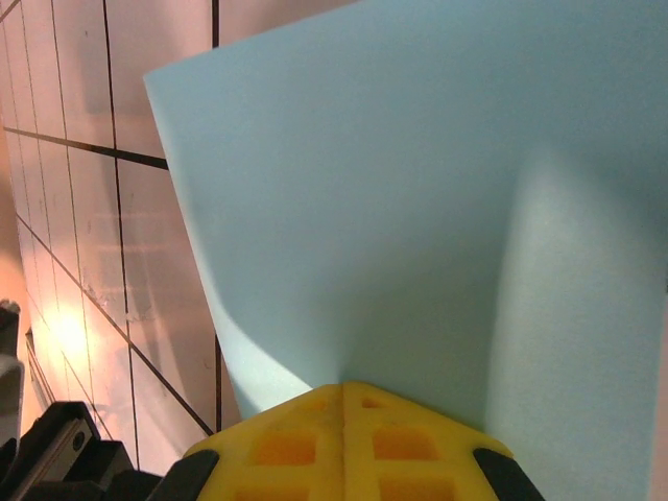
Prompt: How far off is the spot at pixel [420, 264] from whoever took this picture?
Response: 73 millimeters.

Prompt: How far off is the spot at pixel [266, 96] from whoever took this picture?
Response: 94 millimeters.

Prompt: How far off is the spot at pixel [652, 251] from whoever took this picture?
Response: 50 millimeters.

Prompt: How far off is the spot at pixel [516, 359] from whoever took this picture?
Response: 64 millimeters.

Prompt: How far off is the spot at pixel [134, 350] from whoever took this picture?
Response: 219 millimeters.

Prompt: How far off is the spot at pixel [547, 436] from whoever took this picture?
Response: 63 millimeters.

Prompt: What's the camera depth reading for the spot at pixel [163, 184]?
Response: 159 millimeters.

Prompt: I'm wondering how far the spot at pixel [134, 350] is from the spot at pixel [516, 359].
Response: 208 millimeters.

